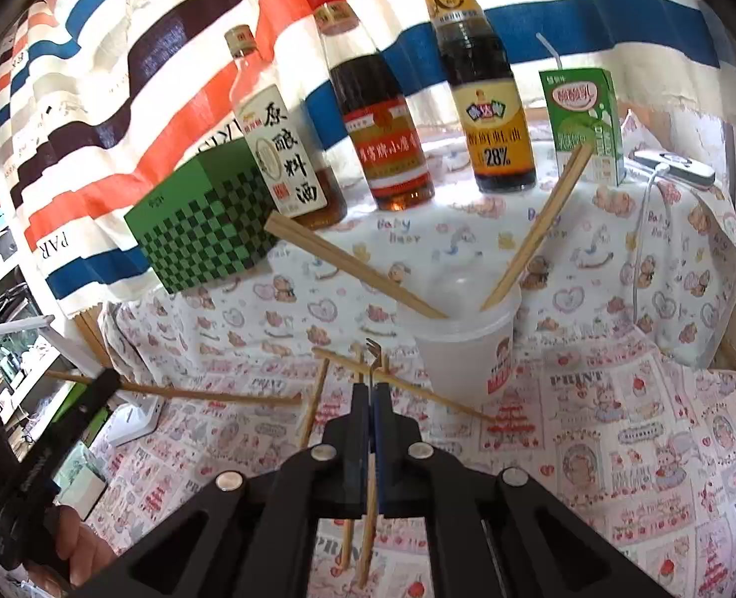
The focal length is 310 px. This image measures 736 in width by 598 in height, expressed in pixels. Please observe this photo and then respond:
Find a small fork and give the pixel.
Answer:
[375, 352]

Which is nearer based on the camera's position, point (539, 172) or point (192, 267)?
point (539, 172)

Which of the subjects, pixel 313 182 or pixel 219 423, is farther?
pixel 219 423

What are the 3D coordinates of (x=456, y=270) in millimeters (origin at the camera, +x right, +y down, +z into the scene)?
(81, -27, 271)

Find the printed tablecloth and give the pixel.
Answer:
(620, 449)

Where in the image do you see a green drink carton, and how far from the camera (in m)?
(582, 120), 0.180 m

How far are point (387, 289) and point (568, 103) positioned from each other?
0.23 meters

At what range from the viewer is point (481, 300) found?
266mm

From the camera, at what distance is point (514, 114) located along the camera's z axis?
0.19 m

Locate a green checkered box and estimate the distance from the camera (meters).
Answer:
(207,230), 0.277 meters

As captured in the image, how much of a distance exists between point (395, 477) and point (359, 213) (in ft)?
0.90

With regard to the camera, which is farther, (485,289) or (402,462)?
(485,289)

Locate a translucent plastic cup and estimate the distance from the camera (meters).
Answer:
(463,354), 0.203 meters

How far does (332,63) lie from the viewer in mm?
222

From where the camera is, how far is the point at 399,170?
0.846ft

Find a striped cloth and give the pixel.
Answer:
(122, 76)

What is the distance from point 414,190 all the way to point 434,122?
0.07 meters

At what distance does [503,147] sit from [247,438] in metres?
0.38

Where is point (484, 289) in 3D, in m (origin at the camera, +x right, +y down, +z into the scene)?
(0.106, -0.009, 0.264)

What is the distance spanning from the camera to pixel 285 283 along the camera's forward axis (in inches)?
12.83

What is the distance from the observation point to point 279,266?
31.4 centimetres

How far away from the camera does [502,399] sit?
23.6 centimetres

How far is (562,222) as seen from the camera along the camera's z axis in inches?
8.43
